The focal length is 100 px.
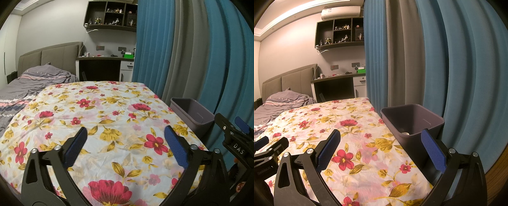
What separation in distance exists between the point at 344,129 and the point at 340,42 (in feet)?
5.758

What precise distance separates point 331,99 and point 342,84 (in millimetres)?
394

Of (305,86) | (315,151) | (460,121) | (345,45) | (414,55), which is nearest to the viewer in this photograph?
(315,151)

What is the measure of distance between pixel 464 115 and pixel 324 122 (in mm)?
625

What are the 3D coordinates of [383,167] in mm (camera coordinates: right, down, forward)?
(8, 171, 225)

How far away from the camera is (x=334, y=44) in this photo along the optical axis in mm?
1461

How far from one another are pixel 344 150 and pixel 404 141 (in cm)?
19.7

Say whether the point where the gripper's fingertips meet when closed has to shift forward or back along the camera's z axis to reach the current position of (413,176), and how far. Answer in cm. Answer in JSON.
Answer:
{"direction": "forward", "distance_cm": 5.8}

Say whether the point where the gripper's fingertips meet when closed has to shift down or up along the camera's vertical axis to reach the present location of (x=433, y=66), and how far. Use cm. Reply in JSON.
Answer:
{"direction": "up", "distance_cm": 20.3}

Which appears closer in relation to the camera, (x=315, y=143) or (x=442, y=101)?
(x=315, y=143)

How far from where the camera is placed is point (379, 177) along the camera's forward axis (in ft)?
0.629

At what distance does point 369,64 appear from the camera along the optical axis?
1.239m

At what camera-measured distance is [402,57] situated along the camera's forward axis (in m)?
0.545

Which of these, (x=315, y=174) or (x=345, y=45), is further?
(x=345, y=45)

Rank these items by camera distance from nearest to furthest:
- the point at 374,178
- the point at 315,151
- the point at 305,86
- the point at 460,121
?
the point at 315,151 < the point at 374,178 < the point at 460,121 < the point at 305,86

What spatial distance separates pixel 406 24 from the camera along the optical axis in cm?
40.5

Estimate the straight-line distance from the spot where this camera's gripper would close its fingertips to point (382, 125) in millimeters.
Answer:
298

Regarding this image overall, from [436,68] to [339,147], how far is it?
0.495m

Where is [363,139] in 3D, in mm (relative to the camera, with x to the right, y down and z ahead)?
(-61, 130, 337)

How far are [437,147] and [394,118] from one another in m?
0.449

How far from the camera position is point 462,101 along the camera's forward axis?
0.255 m

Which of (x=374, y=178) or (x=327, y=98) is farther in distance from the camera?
(x=327, y=98)

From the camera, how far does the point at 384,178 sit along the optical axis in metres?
0.190

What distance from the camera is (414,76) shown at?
1.648 feet

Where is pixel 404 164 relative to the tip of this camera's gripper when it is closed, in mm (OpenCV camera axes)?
(66, 132, 100)

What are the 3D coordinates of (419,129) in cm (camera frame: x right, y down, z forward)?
(22.7, 14.8, 52.2)

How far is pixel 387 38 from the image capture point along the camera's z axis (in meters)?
0.597
